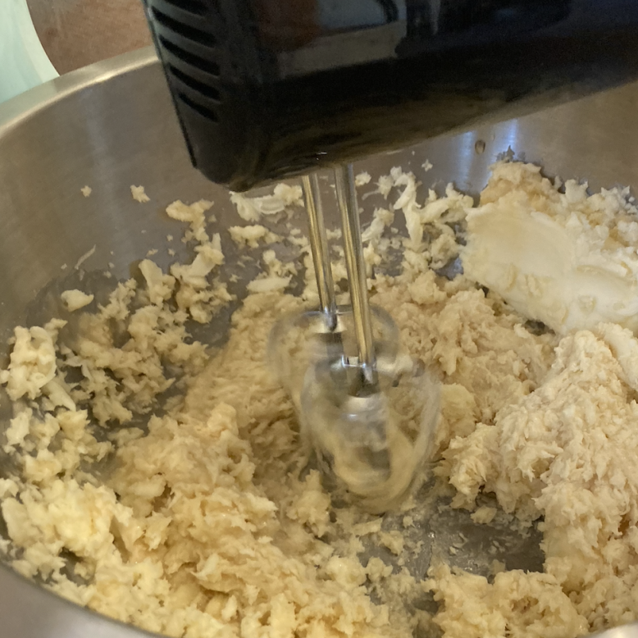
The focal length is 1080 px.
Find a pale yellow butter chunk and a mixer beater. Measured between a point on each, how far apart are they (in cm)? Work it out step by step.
Pale yellow butter chunk: at (570, 254), depth ≈ 47.7 cm
Mixer beater: at (355, 371), depth ≈ 42.2 cm
Gap across the image ≈ 10.6 cm
Depth gap = 47.7 − 42.2 = 5.5 cm
Straight-line distance = √(gap across the image² + depth gap²) = √(10.6² + 5.5²) = 11.9 cm
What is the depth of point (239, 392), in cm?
45.9
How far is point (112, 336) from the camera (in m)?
0.463
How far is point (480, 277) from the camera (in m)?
0.502
